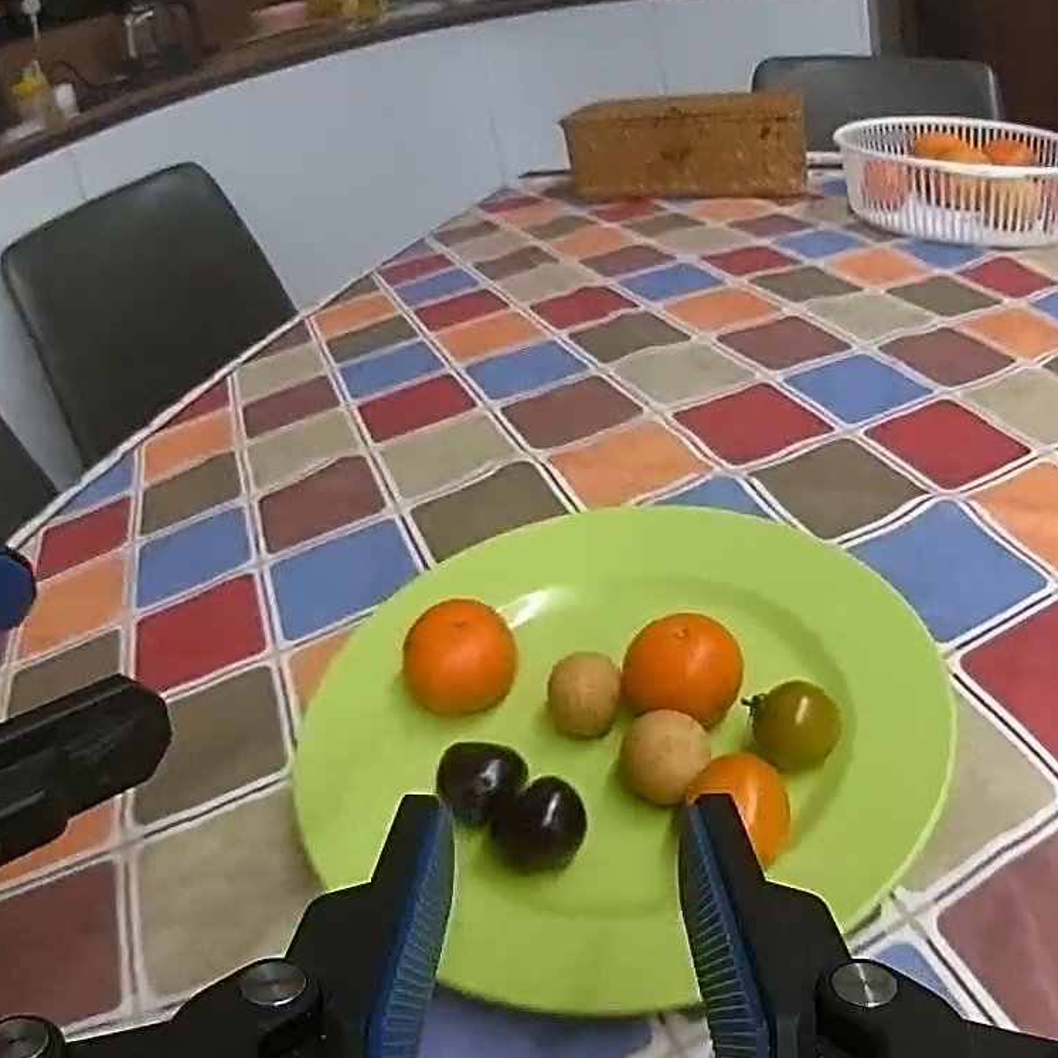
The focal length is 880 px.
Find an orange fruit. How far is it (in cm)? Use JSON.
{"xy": [462, 659], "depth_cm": 29.7}
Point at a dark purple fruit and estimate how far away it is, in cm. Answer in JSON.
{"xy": [540, 825], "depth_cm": 24.5}
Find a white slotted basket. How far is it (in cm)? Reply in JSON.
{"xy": [989, 206], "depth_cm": 64.2}
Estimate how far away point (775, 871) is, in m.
0.234
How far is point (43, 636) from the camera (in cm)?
40.6
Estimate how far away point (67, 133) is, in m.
0.917
